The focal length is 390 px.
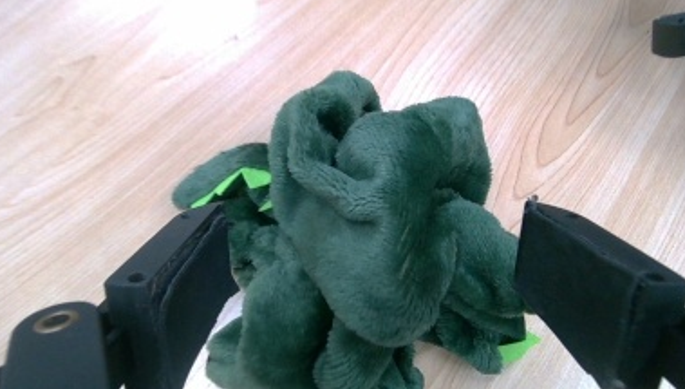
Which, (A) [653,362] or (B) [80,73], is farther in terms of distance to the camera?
(B) [80,73]

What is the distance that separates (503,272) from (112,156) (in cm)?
22.1

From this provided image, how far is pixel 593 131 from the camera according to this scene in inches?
9.94

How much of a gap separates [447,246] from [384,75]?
0.545 feet

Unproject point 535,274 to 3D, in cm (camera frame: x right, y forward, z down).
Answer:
(4.4, 9.0, 1.8)

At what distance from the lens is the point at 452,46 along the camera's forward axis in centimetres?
27.6

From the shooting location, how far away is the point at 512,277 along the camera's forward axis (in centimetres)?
15.2

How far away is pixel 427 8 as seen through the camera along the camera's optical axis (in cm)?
28.9

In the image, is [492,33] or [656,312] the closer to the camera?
[656,312]

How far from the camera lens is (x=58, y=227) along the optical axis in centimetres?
21.3

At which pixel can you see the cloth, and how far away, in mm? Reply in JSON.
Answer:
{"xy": [375, 248], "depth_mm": 118}

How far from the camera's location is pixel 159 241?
0.255 ft

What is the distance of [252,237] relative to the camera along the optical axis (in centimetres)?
17.3

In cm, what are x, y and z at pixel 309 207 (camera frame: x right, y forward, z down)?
(-1.2, 14.2, 0.5)

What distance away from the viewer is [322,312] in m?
0.14

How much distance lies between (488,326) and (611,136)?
16.8cm

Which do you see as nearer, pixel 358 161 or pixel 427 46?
pixel 358 161

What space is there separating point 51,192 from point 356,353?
0.20m
